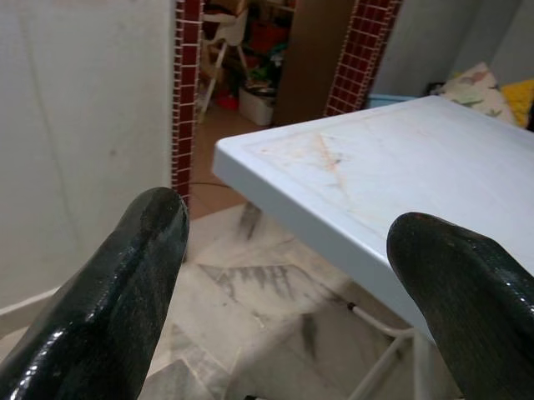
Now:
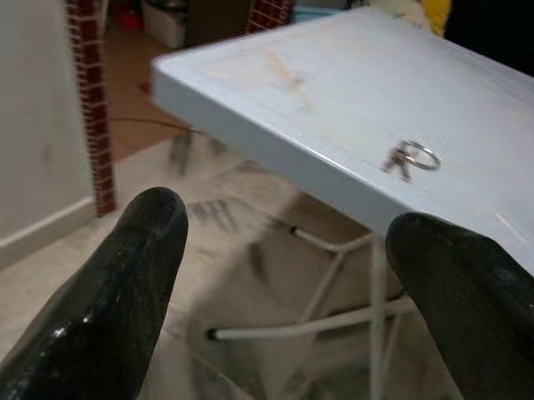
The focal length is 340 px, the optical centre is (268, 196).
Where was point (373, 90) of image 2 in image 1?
[411, 172]
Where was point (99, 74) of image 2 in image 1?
[189, 146]
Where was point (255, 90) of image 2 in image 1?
[294, 167]
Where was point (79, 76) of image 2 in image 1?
[173, 147]
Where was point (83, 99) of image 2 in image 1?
[172, 165]
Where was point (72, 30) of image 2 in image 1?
[174, 113]
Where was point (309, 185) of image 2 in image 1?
[326, 252]
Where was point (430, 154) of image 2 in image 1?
hidden
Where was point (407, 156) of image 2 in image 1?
hidden
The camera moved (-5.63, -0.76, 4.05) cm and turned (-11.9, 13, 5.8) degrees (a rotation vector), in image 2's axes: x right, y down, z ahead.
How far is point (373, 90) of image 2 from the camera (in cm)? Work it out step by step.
In image 1: (411, 172)
Lens distortion: small
Without the rotation = (411, 172) rotated by (11.9, -13, -5.8) degrees = (324, 92)
Disparity in x = 324 - 373 = -49 px
Pixels from centre = 324 - 268 = 56 px
Depth = (focal length * move right - pixels from centre * move ahead) / disparity = (340 * (-5.63) - 56 * 4.05) / (-49) = (-1914.2 - 226.8) / (-49) = -2141 / (-49) = 43.7 cm
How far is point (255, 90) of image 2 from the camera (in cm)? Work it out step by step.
In image 1: (294, 167)
Lens distortion: small
Without the rotation = (294, 167) rotated by (11.9, -13, -5.8) degrees = (209, 94)
Disparity in x = 209 - 255 = -46 px
Pixels from centre = 209 - 268 = -59 px
Depth = (focal length * move right - pixels from centre * move ahead) / disparity = (340 * (-5.63) - (-59) * 4.05) / (-46) = (-1914.2 - (-238.95)) / (-46) = -1675.25 / (-46) = 36.4 cm
